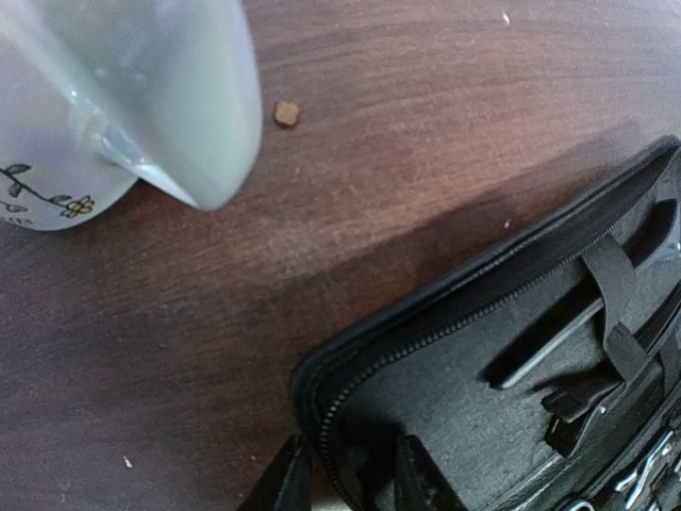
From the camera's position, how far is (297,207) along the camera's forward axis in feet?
0.370

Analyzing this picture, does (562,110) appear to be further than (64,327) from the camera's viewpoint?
Yes

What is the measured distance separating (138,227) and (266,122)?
2.19 inches

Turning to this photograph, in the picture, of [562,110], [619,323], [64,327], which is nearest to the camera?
[64,327]

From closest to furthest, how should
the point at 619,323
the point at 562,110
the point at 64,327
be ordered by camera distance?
1. the point at 64,327
2. the point at 619,323
3. the point at 562,110

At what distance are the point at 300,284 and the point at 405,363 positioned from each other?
0.040 m

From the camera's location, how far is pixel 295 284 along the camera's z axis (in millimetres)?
110

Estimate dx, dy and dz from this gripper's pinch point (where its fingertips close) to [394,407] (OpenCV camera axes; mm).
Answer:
(12, -11, 7)

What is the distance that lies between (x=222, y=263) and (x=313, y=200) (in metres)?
0.035

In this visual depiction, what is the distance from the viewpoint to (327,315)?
0.363ft

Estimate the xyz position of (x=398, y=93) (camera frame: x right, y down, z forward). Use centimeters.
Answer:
(1.8, -6.5, 12.4)

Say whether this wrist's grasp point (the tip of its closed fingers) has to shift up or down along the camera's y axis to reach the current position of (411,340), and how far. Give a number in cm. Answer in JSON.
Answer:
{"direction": "up", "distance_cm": 3.3}

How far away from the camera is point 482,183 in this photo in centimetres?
12.5

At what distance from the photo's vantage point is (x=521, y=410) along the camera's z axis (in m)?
0.111

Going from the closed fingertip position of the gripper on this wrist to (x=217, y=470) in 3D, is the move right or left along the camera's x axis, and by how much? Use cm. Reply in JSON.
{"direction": "left", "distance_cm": 4.4}

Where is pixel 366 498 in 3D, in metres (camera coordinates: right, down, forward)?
(0.005, 0.073, 0.097)

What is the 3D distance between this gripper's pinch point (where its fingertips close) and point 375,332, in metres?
0.035

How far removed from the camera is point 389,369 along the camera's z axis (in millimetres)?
100

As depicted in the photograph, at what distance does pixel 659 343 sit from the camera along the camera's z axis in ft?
0.385

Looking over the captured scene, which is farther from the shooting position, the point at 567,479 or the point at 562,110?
the point at 562,110

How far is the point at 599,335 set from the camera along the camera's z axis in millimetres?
119

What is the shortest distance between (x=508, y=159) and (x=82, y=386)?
0.178 meters

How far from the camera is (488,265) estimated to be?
109mm

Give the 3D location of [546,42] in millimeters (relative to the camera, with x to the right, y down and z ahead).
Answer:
(104, -118, 144)

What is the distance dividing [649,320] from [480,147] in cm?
11.2

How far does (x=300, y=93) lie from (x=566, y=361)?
0.140 m

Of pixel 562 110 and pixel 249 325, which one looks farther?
pixel 562 110
